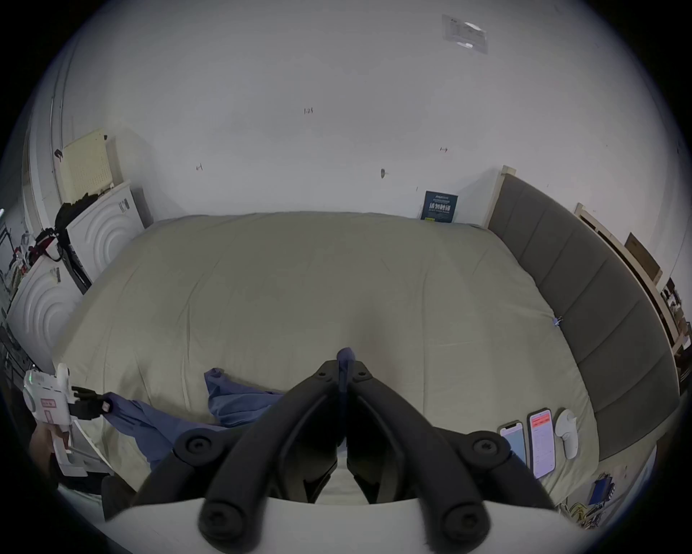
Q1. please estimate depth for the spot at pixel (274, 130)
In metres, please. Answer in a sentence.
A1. The distance from the camera to the spot at pixel (274, 130) is 0.732m.

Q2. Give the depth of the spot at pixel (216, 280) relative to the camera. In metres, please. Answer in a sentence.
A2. The spot at pixel (216, 280) has a depth from the camera of 0.537m.

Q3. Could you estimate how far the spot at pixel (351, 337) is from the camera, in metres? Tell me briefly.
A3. The depth of the spot at pixel (351, 337) is 0.426m.

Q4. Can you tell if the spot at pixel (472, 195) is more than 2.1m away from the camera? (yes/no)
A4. no

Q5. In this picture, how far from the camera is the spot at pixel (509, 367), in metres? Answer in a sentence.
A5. The image puts the spot at pixel (509, 367) at a depth of 0.344m.

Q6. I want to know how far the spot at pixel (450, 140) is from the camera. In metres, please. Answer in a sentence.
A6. From the viewpoint of this photo, the spot at pixel (450, 140) is 0.708m away.

